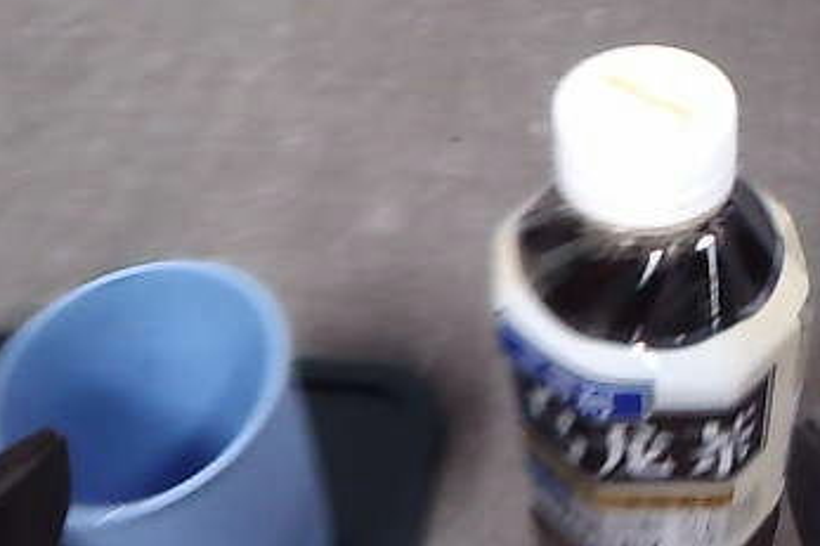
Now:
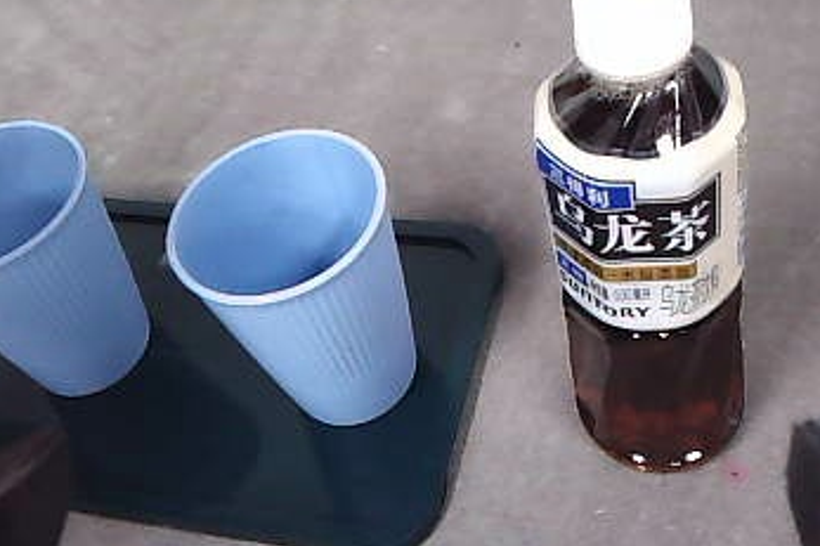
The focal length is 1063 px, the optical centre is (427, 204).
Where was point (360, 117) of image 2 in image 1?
[264, 225]
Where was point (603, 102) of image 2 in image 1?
[602, 262]
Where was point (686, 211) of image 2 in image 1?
[726, 423]
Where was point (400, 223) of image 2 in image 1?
[312, 366]
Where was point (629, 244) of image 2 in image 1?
[638, 464]
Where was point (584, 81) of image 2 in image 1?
[572, 228]
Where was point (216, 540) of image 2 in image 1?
out of view
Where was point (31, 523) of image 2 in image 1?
on the gripper
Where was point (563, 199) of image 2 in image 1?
[541, 395]
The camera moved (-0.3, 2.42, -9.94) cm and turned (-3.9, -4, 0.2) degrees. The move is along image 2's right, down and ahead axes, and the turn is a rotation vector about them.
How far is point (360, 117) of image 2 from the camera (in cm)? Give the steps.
In image 1: (264, 225)
Lens distortion: small
With the camera's turn undone = (264, 225) rotated by (3.9, 4, -0.2) degrees = (339, 153)
Shift in y = 153 - 117 = 36 px
Pixels from centre = 153 - 204 = -51 px
Depth = (focal length * move down - pixels from centre * move ahead) / shift = (1063 * 2.42 - (-51) * (-9.94)) / 36 = (2572.46 - 506.94) / 36 = 2065.52 / 36 = 57.4 cm
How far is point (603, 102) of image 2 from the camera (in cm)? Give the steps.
In image 1: (602, 262)
Lens distortion: small
With the camera's turn undone = (602, 262) rotated by (3.9, 4, -0.2) degrees = (679, 189)
Shift in y = 189 - 102 = 87 px
Pixels from centre = 189 - 204 = -15 px
Depth = (focal length * move down - pixels from centre * move ahead) / shift = (1063 * 2.42 - (-15) * (-9.94)) / 87 = (2572.46 - 149.1) / 87 = 2423.36 / 87 = 27.9 cm
